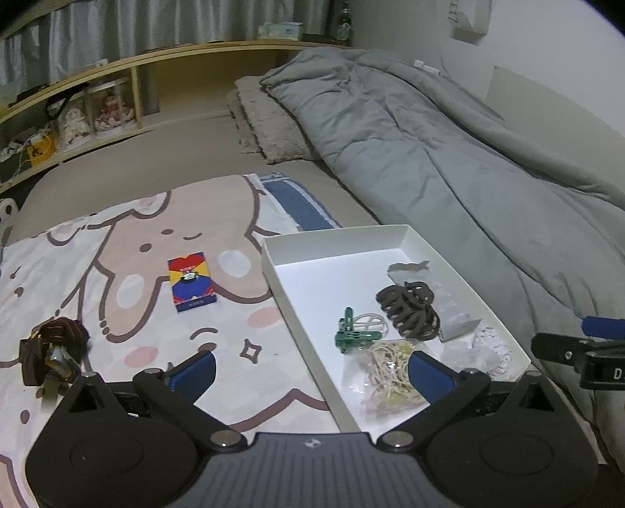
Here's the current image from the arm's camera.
> Does the spot at (x=419, y=322) fall at a range of less than 80 cm from the camera?
A: No B: Yes
B
> Identify the one closer to the camera: the spot at (x=553, y=309) or the spot at (x=459, y=228).
A: the spot at (x=553, y=309) B: the spot at (x=459, y=228)
A
> Find the distance between the spot at (x=553, y=309) and the spot at (x=211, y=135).
A: 98.8 cm B: 51.4 cm C: 26.7 cm
A
> How far back from the lens is the spot at (x=452, y=214)?
A: 6.1 cm B: 11.9 cm C: 23.2 cm D: 45.4 cm
D
> Estimate the distance that separates the spot at (x=359, y=37) and the spot at (x=125, y=286).
A: 146.8 cm B: 319.8 cm
A
> Say whether the spot at (x=125, y=286) sits closer to the lens than the spot at (x=211, y=135) does.
A: Yes B: No
A
> Tell me the distance from the viewpoint to the spot at (x=359, y=37).
A: 932.8 cm B: 446.9 cm C: 102.6 cm D: 214.1 cm
C
